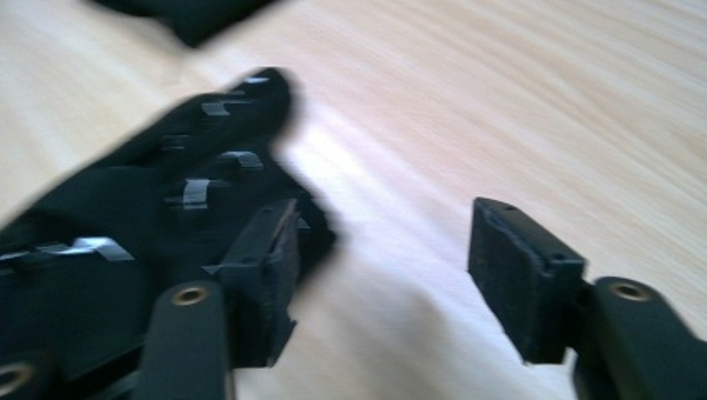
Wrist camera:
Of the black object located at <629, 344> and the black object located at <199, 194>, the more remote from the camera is the black object located at <199, 194>.
